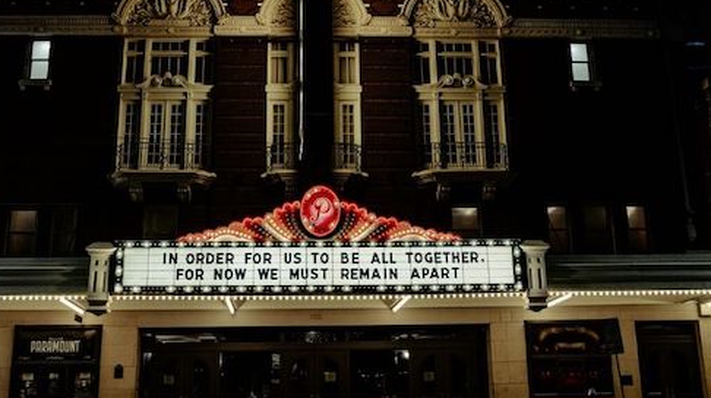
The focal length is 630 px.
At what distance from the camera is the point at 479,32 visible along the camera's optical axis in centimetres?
2009

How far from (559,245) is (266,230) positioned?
917cm

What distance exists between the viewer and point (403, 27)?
1988 centimetres

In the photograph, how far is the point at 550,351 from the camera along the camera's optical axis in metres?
18.0

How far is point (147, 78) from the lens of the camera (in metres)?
18.8

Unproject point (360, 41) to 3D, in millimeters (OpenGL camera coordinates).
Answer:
(138, 4831, -19743)

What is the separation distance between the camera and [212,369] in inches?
690

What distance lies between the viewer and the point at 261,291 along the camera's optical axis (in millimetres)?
14460

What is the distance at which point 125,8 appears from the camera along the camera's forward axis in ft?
63.3

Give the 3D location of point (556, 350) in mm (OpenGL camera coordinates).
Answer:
(5591, -4232, -18025)

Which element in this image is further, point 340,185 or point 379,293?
point 340,185

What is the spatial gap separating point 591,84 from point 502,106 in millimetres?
2856

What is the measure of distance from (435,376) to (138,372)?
27.3 ft

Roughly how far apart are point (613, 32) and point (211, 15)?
494 inches

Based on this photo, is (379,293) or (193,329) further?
(193,329)

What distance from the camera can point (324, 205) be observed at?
15.0 meters

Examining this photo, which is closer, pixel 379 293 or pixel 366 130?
pixel 379 293

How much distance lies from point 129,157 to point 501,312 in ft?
38.0

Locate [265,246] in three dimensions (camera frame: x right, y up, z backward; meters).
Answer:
(-2.10, -1.11, -14.64)

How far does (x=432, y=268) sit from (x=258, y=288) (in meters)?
4.09

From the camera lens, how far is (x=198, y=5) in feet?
64.2
